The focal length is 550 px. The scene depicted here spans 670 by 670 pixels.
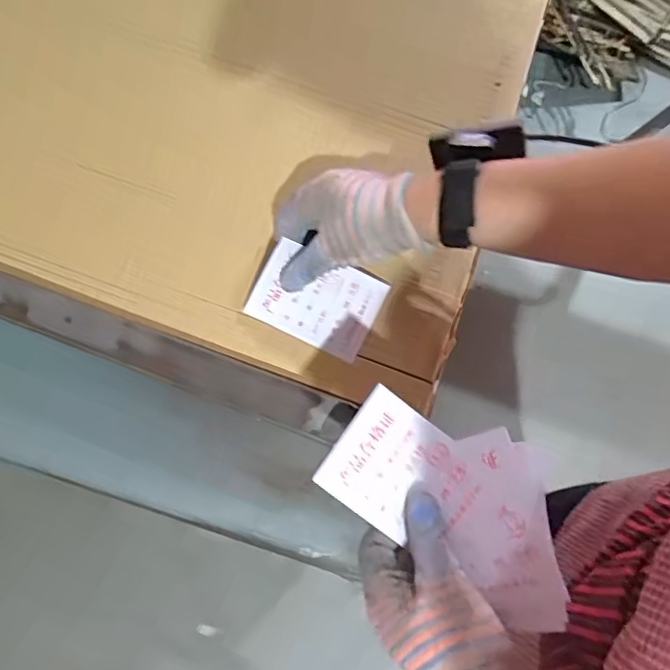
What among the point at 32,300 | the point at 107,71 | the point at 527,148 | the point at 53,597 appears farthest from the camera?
the point at 53,597

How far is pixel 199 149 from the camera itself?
0.639m

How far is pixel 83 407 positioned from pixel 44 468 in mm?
66

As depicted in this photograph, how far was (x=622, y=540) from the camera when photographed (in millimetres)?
424

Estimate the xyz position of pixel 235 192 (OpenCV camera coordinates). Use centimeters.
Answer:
(-11.9, -16.9, 66.0)

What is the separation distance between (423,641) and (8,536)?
1806 mm

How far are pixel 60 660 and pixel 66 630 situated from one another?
83mm

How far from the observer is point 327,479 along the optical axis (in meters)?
0.356

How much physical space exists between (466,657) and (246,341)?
28.9cm

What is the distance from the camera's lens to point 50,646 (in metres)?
1.561

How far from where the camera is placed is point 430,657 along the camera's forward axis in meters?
0.311

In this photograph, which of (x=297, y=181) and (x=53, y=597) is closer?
(x=297, y=181)

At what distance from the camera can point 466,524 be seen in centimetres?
35.9

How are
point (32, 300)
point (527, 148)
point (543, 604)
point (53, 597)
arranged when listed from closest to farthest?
point (543, 604) < point (527, 148) < point (32, 300) < point (53, 597)

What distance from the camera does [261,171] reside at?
64.1 centimetres

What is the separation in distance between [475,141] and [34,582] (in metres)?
1.838

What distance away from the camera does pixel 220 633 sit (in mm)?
1267

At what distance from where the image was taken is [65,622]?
162.6cm

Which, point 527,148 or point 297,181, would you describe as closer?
point 527,148

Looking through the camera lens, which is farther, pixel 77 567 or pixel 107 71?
pixel 77 567

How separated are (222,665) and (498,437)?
118.5 cm

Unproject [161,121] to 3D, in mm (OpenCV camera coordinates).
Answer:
(-196, -240, 625)

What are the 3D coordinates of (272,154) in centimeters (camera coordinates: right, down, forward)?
(-7.1, -20.4, 62.6)
